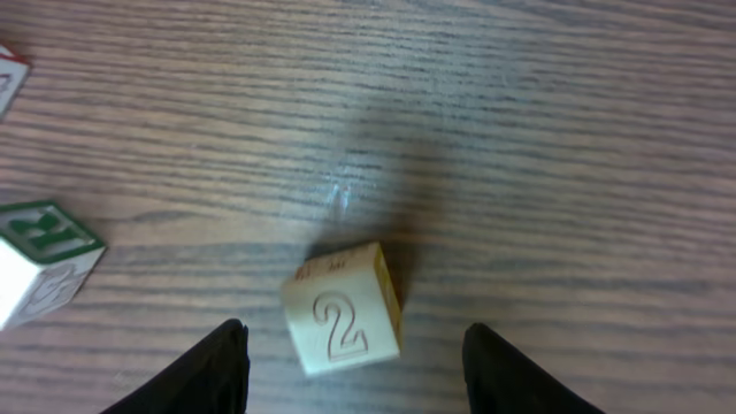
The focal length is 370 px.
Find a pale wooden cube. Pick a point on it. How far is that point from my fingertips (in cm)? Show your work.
Where the fingertips would meet: at (363, 342), depth ≈ 9.5 cm
Pale wooden cube: at (52, 251), depth ≈ 12.6 cm
Forward = object depth - fingertip depth = 12.6 - 9.5 = 3.1 cm
Right of the fingertips ≈ -10.7 cm
Down from the fingertips ≈ -1.9 cm
Total distance = √(forward² + right² + down²) = √(3.1² + (-10.7)² + (-1.9)²) = 11.3 cm
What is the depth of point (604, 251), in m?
0.128
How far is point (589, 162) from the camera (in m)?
0.125
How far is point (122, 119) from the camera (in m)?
0.139
